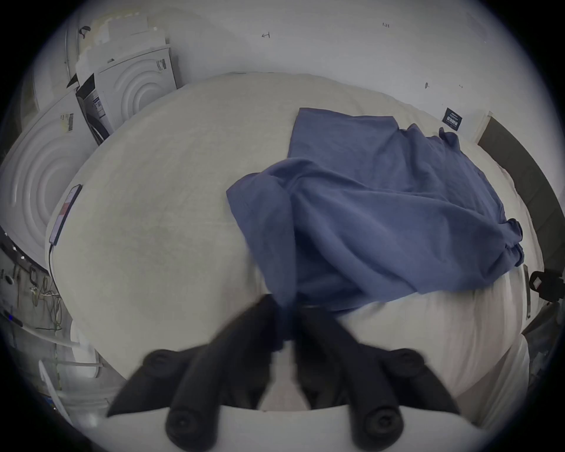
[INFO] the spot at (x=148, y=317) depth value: 9.7cm.
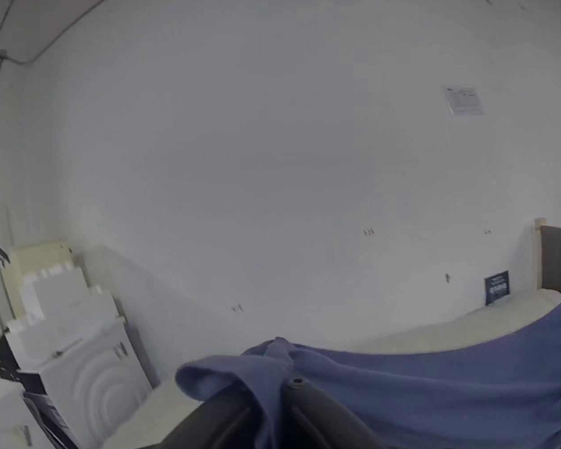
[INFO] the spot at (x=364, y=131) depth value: 100.8cm.
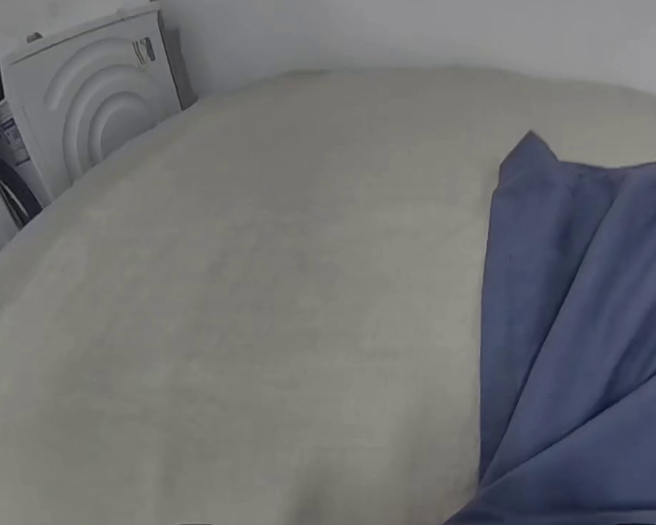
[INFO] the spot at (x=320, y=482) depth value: 18.4cm.
